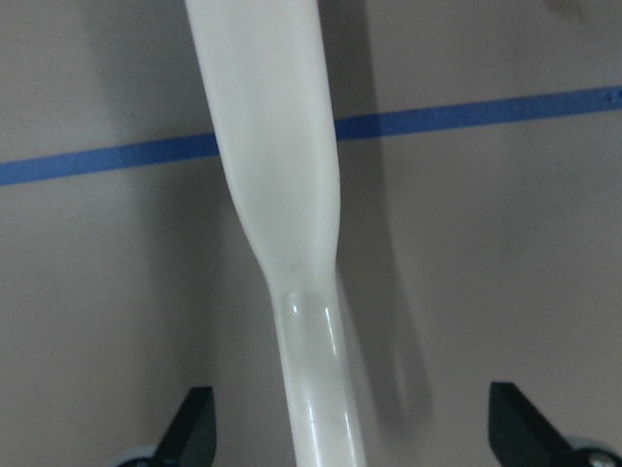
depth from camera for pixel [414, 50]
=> Roughly 18.5 cm
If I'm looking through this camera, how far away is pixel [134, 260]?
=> Roughly 21.2 cm
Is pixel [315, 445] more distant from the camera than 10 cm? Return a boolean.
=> True
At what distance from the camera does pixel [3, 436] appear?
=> Roughly 24.0 cm
